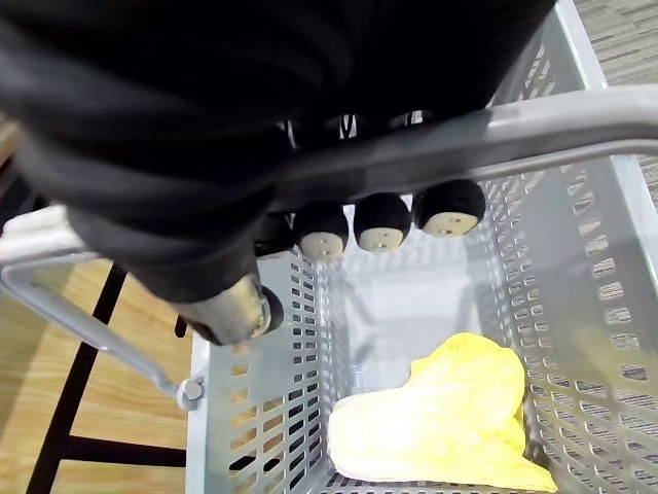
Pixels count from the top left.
dist the basket handle at (513, 129) to the spot at pixel (494, 238): 0.293 m
the spot at pixel (196, 105) → the spot at pixel (548, 69) length: 0.219 m
farther target (the spot at pixel (578, 205), the basket handle at (513, 129)): The spot at pixel (578, 205)
range to the spot at pixel (323, 246): 0.093 m
the spot at pixel (494, 238) camera distance: 0.327 m
the spot at pixel (230, 290)–the spot at pixel (578, 205) distance: 0.201 m
